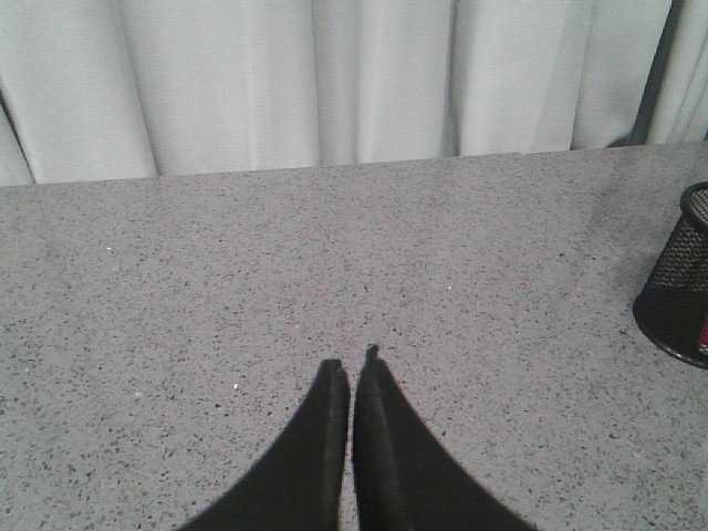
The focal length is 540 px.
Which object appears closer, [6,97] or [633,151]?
[6,97]

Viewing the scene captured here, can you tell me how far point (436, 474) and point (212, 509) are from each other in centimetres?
2.9

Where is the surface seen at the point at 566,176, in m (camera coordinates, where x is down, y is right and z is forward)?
(-0.068, 0.214, 0.553)

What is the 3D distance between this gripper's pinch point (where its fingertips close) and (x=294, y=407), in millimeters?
217

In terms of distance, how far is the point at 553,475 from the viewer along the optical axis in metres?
0.29

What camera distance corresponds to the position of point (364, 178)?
1.740ft

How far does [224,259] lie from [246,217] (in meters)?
0.06

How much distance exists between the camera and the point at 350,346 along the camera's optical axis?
36.0 centimetres

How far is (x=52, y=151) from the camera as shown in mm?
481

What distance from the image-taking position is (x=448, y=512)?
63mm

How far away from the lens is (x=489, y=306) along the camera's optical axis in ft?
1.30

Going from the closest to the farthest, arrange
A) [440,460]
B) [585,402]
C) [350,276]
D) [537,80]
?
1. [440,460]
2. [585,402]
3. [350,276]
4. [537,80]

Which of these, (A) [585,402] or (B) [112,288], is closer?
(A) [585,402]

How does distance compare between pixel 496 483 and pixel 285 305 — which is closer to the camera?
pixel 496 483

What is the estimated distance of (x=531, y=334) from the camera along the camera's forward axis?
0.38 m

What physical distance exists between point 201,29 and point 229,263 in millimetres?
205

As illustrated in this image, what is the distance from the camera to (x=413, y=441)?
3.17 inches

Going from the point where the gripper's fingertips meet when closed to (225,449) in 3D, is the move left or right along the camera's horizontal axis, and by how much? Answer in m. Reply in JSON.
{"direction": "left", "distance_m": 0.070}

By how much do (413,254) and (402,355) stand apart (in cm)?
10.6

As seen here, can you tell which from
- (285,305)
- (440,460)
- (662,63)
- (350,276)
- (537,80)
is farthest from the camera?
(662,63)

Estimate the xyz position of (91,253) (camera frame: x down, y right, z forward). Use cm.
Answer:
(0.8, -20.2, 42.2)

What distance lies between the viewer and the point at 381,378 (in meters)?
0.10

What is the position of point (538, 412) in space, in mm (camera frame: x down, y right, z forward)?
(100, 109, 326)

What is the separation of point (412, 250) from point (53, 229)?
289 millimetres

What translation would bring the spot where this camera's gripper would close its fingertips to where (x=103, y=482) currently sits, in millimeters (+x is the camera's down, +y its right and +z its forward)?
(89, -128, 165)

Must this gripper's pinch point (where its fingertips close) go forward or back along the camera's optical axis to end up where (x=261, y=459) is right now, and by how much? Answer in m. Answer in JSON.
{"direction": "back", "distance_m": 0.041}

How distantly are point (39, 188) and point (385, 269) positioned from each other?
318mm
